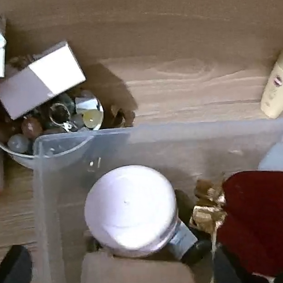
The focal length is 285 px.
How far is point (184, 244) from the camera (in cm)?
18.6
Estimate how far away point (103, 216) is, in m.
0.177
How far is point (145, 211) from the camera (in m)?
0.174
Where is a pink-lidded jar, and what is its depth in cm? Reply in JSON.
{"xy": [130, 206], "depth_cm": 17.7}
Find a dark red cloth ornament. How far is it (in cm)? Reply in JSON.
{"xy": [266, 223], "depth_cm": 17.3}
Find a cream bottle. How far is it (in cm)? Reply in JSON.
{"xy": [282, 84], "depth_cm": 32.0}
